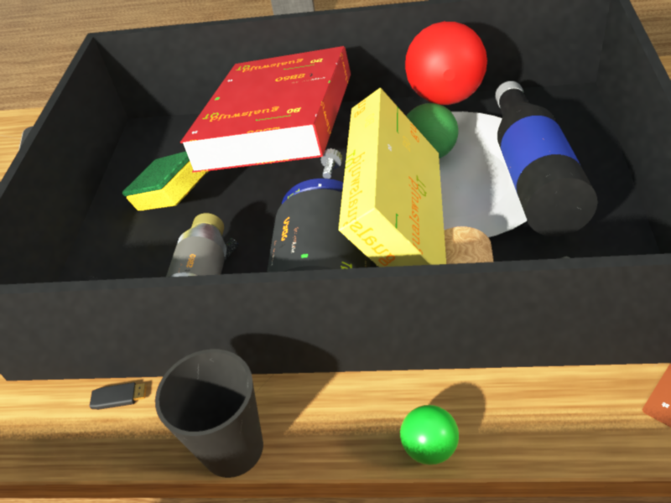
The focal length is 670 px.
(1) Depth estimate for the book at (x=270, y=111), please. Answer in millimeters.
Solution: 638mm
(2) Distance, the box at (x=392, y=188) to the spot at (x=2, y=136)? Answer in millimeters.
Solution: 601mm
(3) Which one is deeper in the image, the spot at (x=229, y=220) or the box at (x=392, y=188)?
Solution: the spot at (x=229, y=220)
(4) I'd like the distance from the camera to the spot at (x=353, y=2). Answer in millimeters.
Solution: 2391mm
(5) I need to know which of the plug at (x=117, y=396) and the spot at (x=46, y=92) is farther from the camera.
Solution: the spot at (x=46, y=92)
